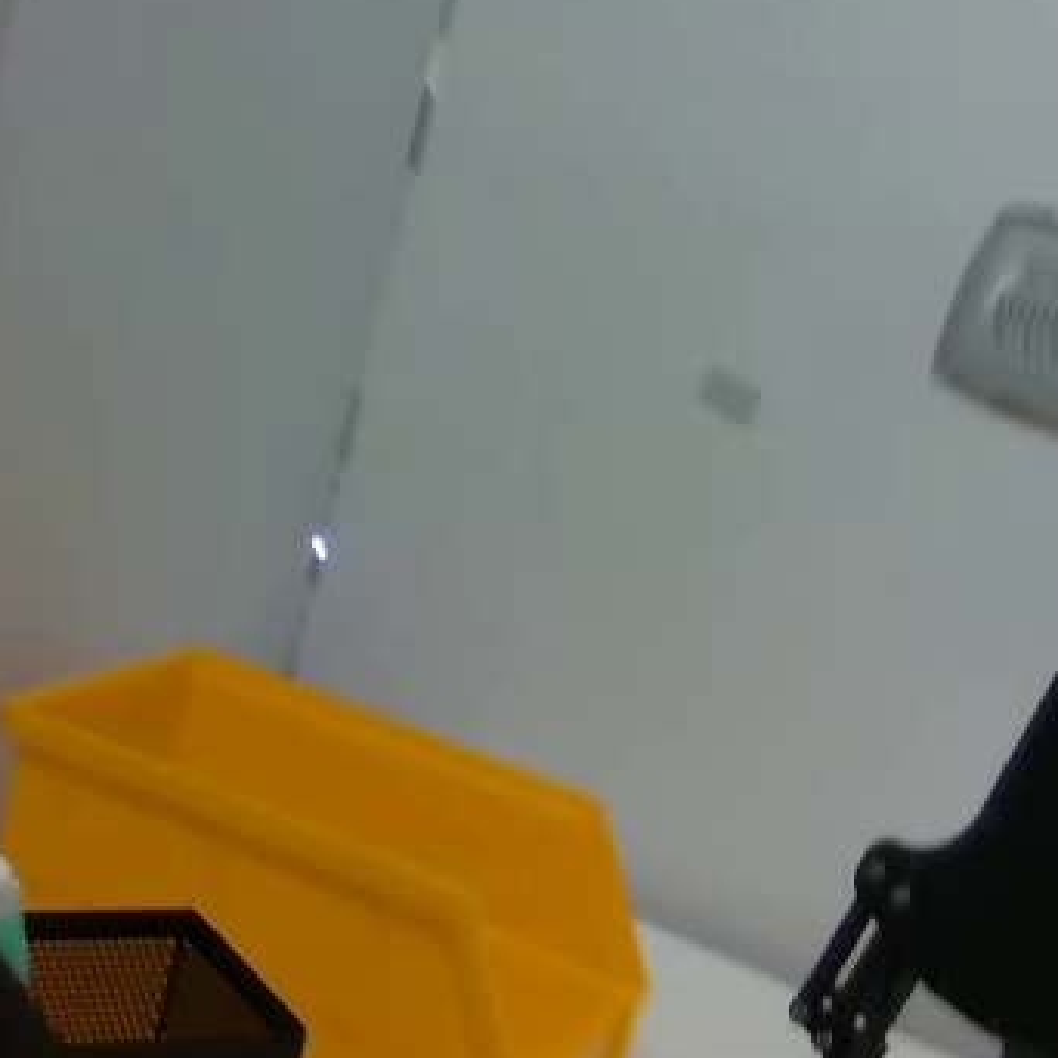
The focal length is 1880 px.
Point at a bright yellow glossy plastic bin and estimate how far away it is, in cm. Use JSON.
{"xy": [422, 892], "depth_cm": 58.6}
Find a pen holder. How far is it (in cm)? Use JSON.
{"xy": [140, 1016], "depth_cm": 54.4}
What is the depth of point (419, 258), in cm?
101.1
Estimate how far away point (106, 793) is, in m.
0.64
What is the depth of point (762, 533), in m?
0.94
